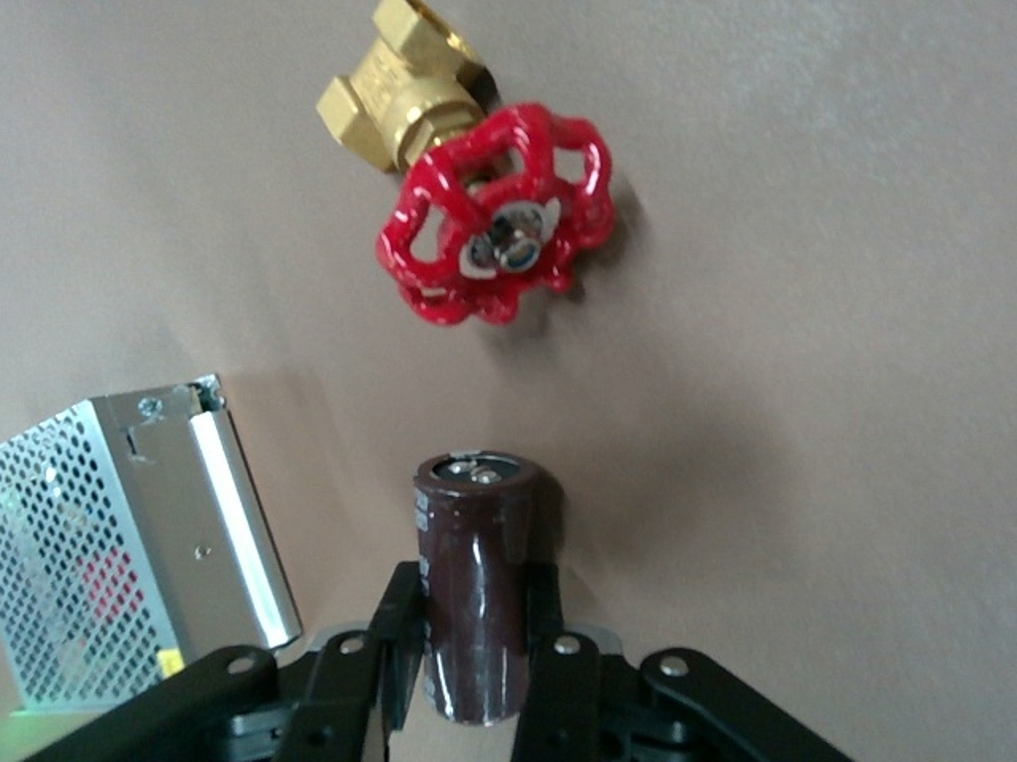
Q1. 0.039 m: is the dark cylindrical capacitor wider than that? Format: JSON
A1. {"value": false}

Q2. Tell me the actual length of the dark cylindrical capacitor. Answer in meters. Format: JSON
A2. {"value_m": 0.065}

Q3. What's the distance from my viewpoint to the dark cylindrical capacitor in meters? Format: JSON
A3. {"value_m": 0.138}

